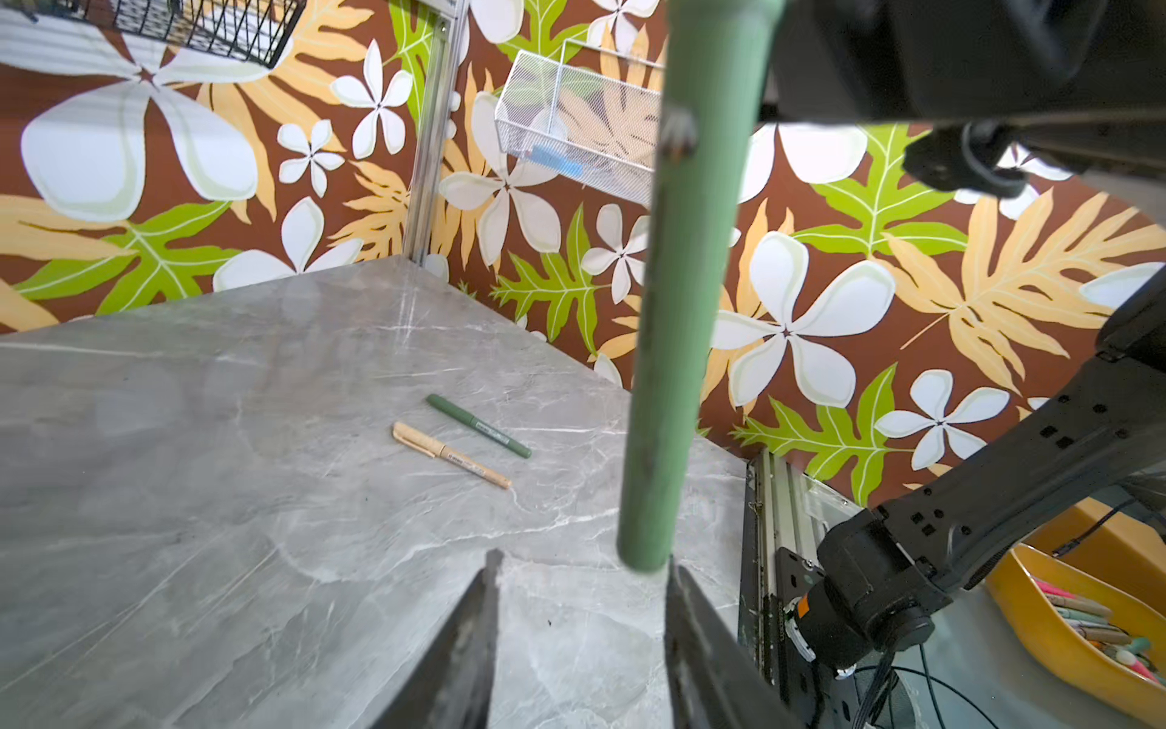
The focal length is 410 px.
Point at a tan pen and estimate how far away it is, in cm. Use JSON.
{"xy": [410, 436], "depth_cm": 43.1}
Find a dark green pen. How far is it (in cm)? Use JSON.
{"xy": [435, 401], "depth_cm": 48.7}
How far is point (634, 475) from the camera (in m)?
0.069
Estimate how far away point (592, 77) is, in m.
0.588
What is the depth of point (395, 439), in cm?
43.2
